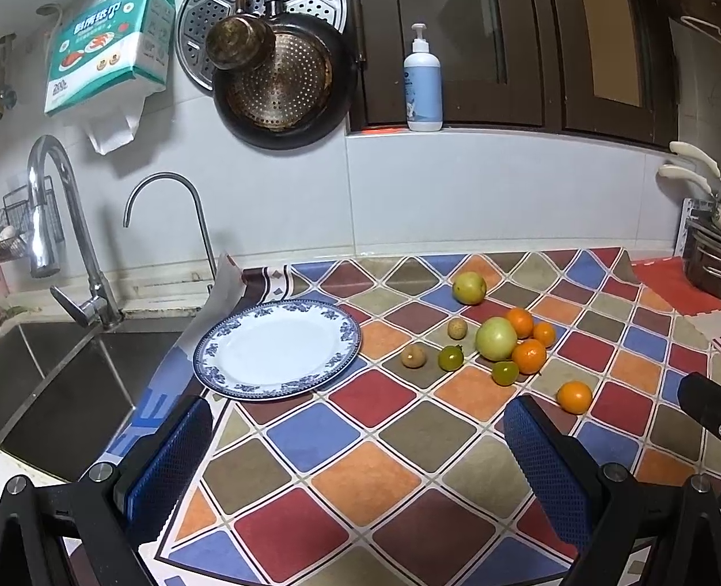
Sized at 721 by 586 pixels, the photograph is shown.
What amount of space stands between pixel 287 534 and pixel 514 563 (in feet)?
0.550

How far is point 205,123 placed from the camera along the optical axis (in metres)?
0.501

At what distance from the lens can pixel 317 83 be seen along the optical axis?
17.24 inches

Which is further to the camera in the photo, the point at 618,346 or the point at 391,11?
the point at 391,11

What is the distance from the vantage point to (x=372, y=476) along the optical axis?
0.867 ft

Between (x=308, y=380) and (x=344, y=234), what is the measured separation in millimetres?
294

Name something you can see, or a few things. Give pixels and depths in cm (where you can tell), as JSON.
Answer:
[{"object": "yellow-green apple", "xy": [470, 288], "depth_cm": 48.7}, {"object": "steel sink", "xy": [45, 384]}, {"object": "large green apple", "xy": [496, 338], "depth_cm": 36.8}, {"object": "soap bottle", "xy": [422, 82], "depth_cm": 47.4}]

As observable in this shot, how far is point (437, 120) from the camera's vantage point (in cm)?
51.1

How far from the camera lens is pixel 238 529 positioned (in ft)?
0.718

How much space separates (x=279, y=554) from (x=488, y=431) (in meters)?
0.209

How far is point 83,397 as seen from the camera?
39.1 centimetres

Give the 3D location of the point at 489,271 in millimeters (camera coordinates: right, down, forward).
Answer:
(215, -37, 562)

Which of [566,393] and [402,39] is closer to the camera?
[566,393]

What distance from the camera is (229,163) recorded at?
1.755 ft

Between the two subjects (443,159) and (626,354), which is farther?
(443,159)

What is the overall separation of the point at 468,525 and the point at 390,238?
0.461 metres

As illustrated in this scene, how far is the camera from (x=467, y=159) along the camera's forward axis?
524 millimetres

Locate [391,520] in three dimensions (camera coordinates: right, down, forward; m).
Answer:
(0.024, 0.170, 0.225)
